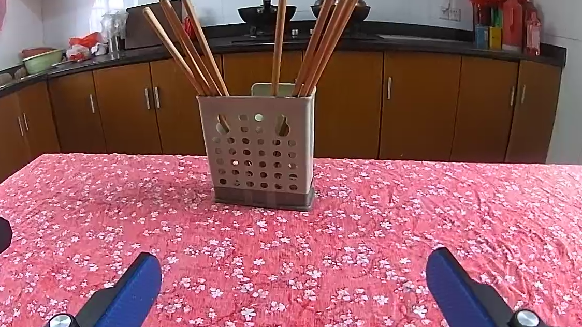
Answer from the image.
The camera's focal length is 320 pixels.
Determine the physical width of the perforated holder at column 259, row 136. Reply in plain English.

For the perforated holder at column 259, row 136, the width is 12.7 cm.

